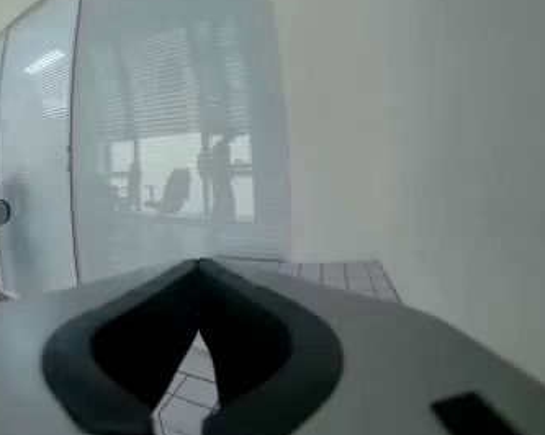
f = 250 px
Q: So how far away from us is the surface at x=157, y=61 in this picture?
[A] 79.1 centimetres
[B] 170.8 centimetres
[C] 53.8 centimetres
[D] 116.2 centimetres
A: [A]
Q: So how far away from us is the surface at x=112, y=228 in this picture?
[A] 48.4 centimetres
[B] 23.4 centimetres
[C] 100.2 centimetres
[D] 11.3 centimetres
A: [C]
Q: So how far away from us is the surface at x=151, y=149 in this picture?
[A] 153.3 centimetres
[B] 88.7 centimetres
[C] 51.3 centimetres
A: [B]
